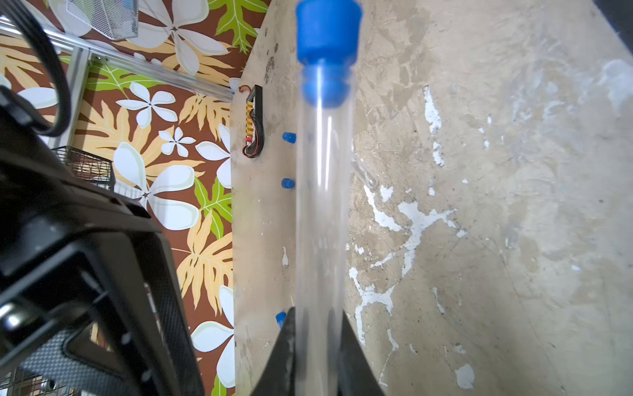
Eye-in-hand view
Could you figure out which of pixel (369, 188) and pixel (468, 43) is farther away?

pixel (369, 188)

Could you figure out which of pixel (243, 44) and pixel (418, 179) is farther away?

pixel (243, 44)

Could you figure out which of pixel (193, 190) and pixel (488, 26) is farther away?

pixel (193, 190)

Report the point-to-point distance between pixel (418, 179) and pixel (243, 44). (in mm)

713 millimeters

